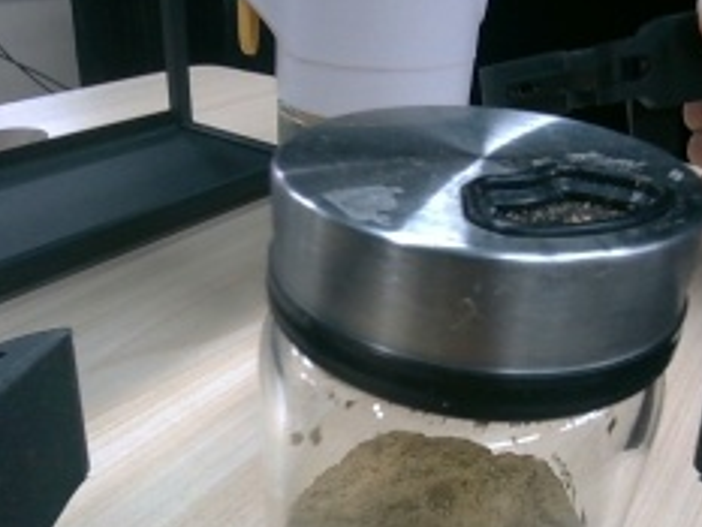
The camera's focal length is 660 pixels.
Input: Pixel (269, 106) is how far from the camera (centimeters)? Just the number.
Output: 43.4
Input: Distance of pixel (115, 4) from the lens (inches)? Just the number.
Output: 48.4
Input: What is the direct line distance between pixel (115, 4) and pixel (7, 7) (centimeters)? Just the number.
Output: 26.9
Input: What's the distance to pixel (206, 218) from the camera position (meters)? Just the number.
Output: 0.265
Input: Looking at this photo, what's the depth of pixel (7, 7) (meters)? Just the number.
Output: 1.319
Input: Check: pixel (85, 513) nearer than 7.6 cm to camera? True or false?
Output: False
